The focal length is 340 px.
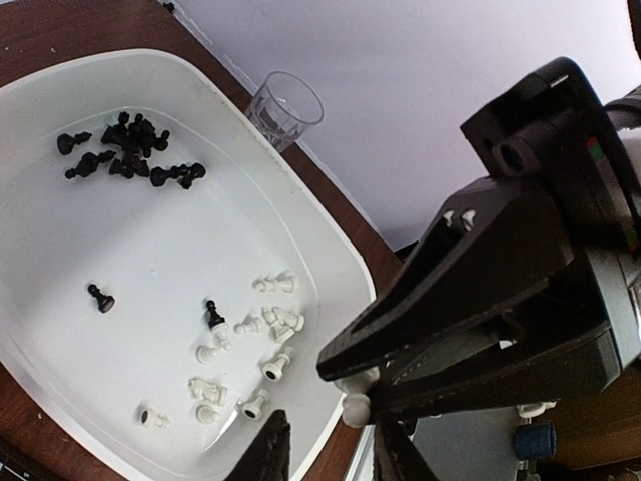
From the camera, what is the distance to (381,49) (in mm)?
411

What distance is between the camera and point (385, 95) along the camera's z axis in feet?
1.479

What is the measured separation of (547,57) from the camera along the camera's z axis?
13.18 inches

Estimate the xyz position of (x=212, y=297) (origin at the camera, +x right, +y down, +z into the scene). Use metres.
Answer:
(-0.107, 0.042, 0.295)

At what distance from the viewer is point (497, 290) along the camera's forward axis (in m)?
0.069

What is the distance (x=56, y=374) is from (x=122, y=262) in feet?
0.358

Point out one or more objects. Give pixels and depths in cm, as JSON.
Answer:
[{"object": "tray", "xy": [171, 230], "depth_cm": 29.1}]

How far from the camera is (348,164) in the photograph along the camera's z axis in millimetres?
541

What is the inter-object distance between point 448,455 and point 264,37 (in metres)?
0.701

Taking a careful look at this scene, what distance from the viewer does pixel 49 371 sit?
6.64 inches

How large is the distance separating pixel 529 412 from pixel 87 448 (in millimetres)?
785

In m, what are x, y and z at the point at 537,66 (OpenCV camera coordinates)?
(0.279, -0.247, 0.348)

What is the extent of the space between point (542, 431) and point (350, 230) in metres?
0.590

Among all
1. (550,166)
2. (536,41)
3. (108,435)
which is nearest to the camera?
(550,166)

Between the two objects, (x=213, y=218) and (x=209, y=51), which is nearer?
(x=213, y=218)

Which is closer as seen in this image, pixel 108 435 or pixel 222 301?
pixel 108 435

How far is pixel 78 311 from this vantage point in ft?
0.680

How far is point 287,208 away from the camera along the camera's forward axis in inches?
13.31
